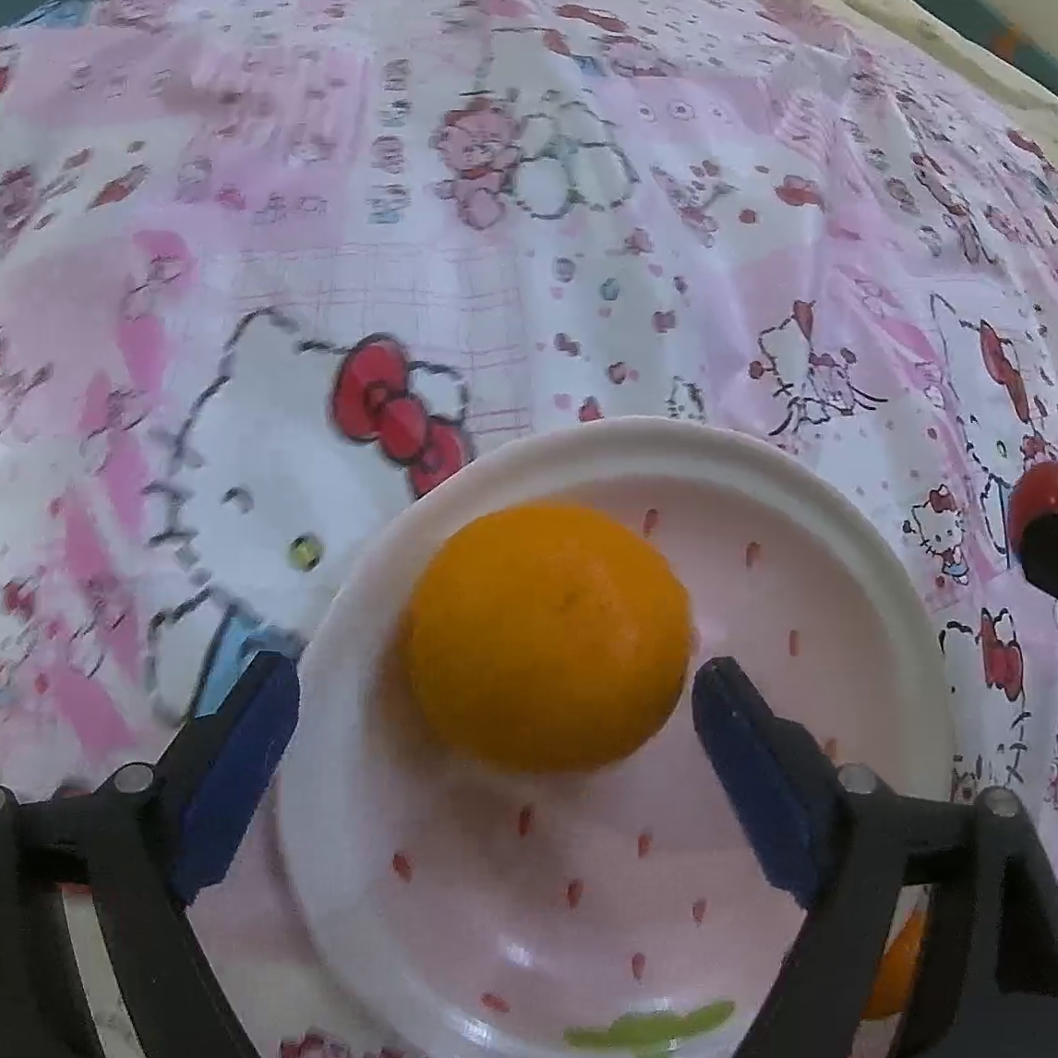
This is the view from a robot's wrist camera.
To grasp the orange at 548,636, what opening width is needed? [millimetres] ~64 mm
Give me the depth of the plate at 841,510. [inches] ~6.2 in
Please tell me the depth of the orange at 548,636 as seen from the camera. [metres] ~0.110 m
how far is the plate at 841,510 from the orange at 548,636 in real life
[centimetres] ~11.2 cm
